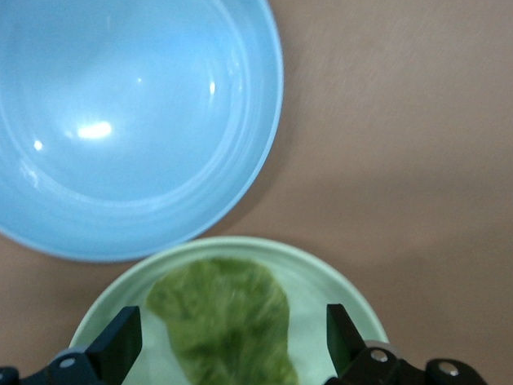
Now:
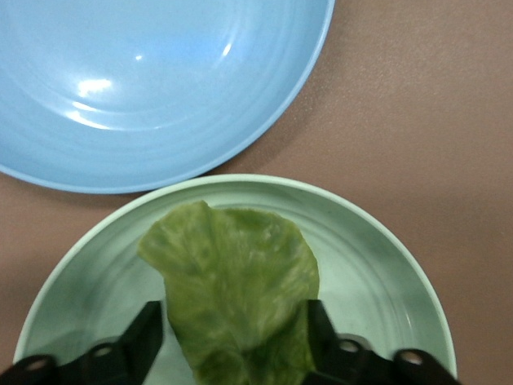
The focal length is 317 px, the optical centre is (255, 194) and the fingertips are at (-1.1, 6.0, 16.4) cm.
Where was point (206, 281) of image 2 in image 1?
[197, 322]
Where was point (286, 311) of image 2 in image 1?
[263, 335]
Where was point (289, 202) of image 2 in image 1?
[262, 252]
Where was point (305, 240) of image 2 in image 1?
[275, 279]
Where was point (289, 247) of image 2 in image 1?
[262, 286]
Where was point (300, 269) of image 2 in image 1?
[272, 303]
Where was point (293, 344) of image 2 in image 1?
[270, 361]
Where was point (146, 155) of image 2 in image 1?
[148, 223]
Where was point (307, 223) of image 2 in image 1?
[277, 266]
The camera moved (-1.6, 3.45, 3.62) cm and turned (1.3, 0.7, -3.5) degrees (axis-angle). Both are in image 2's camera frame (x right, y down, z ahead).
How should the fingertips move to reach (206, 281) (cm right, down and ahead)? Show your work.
In image 1: (197, 322)
Lens distortion: small
Without the rotation = (197, 322) rotated by (-1.3, -0.7, 3.5) degrees = (184, 327)
Parallax in y = 327 - 281 = 46 px
Pixels from centre = 327 - 194 = 133 px
Depth = (focal length × move down - pixels from centre × move ahead) / parallax = (317 × 3.45 - 133 × 3.62) / 46 = (1093.65 - 481.46) / 46 = 612.19 / 46 = 13.3 cm
Right of the camera = (x - centre x) × depth / focal length = (206 - 255) × 13.3 / 317 = -2.1 cm
Down from the camera = (y - centre y) × depth / focal length = (281 - 194) × 13.3 / 317 = 3.7 cm
From the fingertips = (right, down, depth) - fingertips = (-2.1, 3.7, 13.3) - (-1.1, 6.0, 16.4) = (-1.0, -2.3, -3.1) cm
Between the fingers? no
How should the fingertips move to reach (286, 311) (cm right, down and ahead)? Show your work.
In image 1: (263, 335)
Lens distortion: small
Without the rotation = (263, 335) rotated by (-1.3, -0.7, 3.5) degrees = (250, 344)
Parallax in x = 250 - 286 = -36 px
Pixels from centre = 250 - 255 = -5 px
Depth = (focal length × move right - pixels from centre × move ahead) / parallax = (317 × (-1.6) - (-5) × 3.62) / (-36) = (-507.2 - (-18.1)) / (-36) = -489.1 / (-36) = 13.6 cm
Right of the camera = (x - centre x) × depth / focal length = (286 - 255) × 13.6 / 317 = 1.3 cm
Down from the camera = (y - centre y) × depth / focal length = (311 - 194) × 13.6 / 317 = 5.0 cm
From the fingertips = (right, down, depth) - fingertips = (1.3, 5.0, 13.6) - (-1.1, 6.0, 16.4) = (2.4, -1.0, -2.8) cm
Between the fingers? maybe
